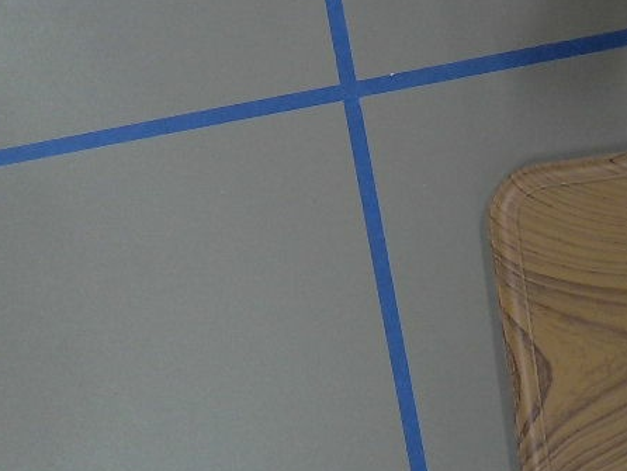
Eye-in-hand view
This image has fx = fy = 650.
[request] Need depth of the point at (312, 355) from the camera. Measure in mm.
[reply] It's 407 millimeters away.
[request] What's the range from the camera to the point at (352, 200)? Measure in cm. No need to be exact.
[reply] Estimated at 40 centimeters.
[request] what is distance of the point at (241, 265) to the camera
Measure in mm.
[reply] About 409 millimeters from the camera.
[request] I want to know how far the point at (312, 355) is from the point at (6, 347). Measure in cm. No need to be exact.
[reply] Around 20 centimeters, point to point.
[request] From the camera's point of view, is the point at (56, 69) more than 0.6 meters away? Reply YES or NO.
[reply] NO.
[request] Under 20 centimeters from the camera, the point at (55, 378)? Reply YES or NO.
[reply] NO.
